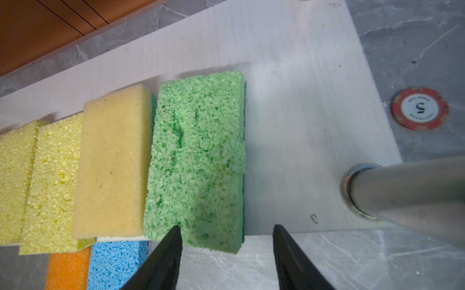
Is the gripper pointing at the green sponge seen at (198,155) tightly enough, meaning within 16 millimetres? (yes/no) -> no
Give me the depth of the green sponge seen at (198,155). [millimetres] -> The camera is 119 millimetres from the green sponge seen at (198,155).
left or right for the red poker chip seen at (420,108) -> I'd say right.
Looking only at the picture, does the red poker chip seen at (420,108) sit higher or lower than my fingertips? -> In the picture, the red poker chip seen at (420,108) appears higher than the fingertips.
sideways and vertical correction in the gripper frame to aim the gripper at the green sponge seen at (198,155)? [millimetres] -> In the gripper's frame, pointing the fingers straight at the green sponge seen at (198,155) calls for a shift of 19 millimetres left and 25 millimetres up.
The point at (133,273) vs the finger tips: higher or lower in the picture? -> The point at (133,273) is lower in the picture.
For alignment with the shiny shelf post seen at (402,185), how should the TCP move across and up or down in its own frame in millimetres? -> Adjust 70 millimetres right and 43 millimetres up.
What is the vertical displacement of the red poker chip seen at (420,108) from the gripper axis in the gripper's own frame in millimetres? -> Around 44 millimetres up, I think.
